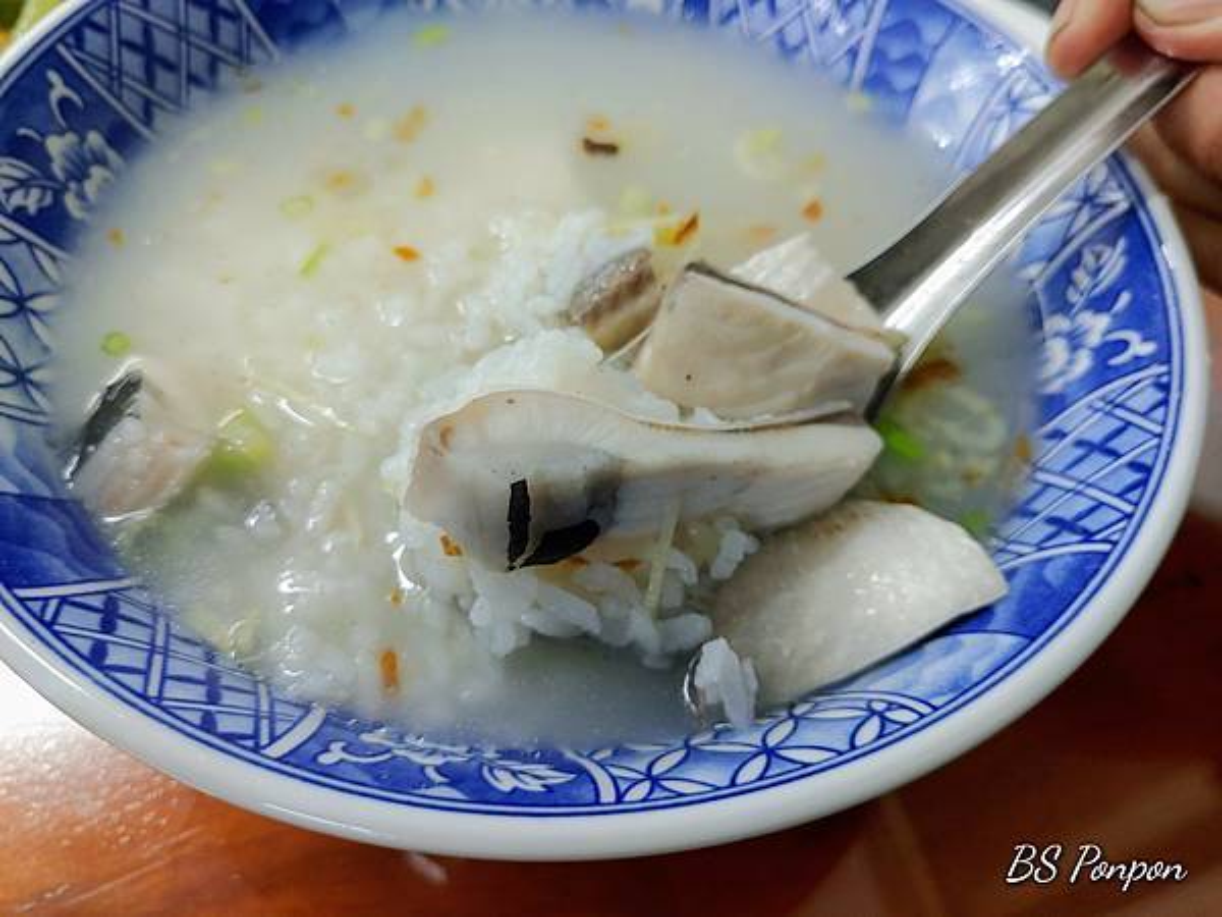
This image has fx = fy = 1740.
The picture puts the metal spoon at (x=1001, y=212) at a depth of 27 cm.
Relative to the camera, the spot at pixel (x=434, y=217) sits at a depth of 31 cm.
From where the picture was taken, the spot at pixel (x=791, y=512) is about 25 cm away.
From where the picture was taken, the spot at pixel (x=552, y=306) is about 28 cm away.
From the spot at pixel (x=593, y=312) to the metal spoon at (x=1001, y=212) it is 7 cm.
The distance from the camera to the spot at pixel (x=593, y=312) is 27 cm.
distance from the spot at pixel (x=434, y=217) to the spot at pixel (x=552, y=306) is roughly 4 cm
